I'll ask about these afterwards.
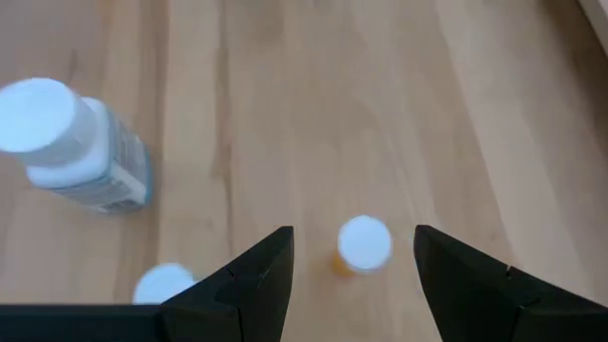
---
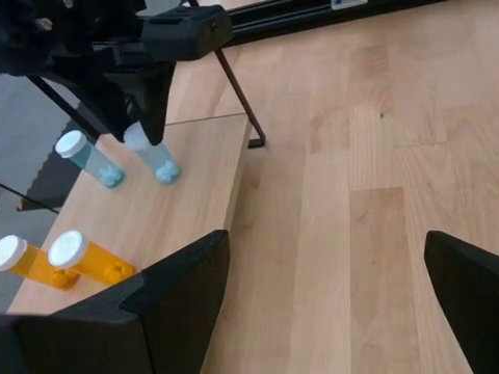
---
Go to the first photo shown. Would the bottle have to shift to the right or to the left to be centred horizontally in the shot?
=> right
